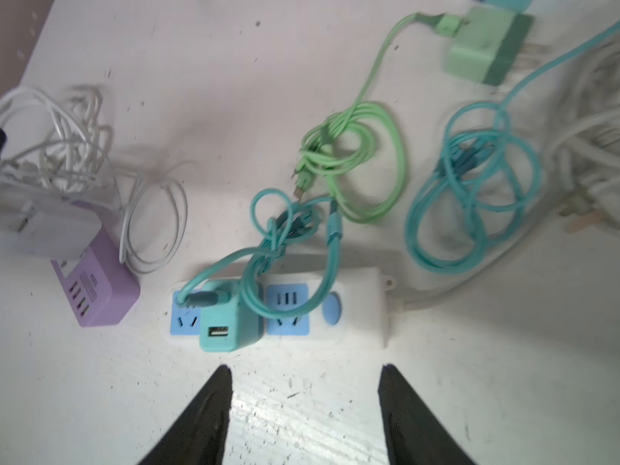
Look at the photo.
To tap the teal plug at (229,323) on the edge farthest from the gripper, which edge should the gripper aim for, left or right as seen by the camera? Left
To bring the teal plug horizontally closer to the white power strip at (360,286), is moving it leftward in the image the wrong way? Yes
